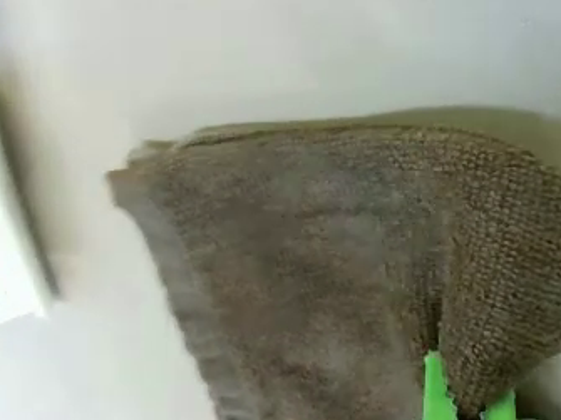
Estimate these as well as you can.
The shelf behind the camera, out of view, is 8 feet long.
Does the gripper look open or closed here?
Nearly closed, pinching the cloth

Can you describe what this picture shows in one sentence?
A brownish-grey woven cloth lies on a pale surface, with bright green gripper tips at the bottom edge and a white object partly in view on the left.

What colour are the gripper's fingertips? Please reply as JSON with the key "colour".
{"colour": "bright green"}

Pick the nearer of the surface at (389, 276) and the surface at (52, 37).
surface at (389, 276)

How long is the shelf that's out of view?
8 feet

